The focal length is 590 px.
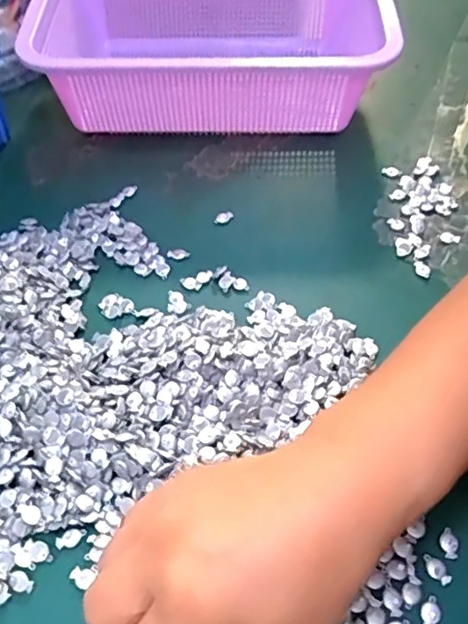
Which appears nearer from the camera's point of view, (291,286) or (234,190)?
(291,286)

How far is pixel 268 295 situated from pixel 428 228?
127mm

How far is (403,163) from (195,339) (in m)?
0.232

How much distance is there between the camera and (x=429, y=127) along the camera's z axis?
47.9cm

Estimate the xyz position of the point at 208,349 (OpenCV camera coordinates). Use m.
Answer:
(-0.014, 0.020, 0.316)

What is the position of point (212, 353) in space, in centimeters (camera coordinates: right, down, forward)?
(-1.1, 2.3, 31.5)

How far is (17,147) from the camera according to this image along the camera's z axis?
0.461 meters

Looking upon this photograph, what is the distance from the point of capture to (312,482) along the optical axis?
0.665ft

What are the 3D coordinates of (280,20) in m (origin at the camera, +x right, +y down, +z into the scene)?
(0.040, -0.255, 0.540)

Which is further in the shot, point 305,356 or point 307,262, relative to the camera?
point 307,262

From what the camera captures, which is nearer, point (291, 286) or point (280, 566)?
point (280, 566)

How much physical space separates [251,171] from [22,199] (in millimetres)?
165

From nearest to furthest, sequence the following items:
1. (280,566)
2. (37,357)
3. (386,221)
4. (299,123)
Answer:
(280,566) → (37,357) → (386,221) → (299,123)

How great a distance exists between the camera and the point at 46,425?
286 millimetres

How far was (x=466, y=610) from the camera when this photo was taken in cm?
25.1

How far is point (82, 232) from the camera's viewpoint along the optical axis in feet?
1.285

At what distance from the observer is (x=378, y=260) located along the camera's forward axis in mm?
389

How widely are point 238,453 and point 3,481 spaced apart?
0.370ft

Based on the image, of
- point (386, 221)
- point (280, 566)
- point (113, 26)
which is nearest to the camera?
point (280, 566)

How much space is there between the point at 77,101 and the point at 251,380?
0.830 feet

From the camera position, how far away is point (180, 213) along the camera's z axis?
1.350 ft

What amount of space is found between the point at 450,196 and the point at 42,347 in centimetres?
29.2

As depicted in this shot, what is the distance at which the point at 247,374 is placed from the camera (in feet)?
1.035
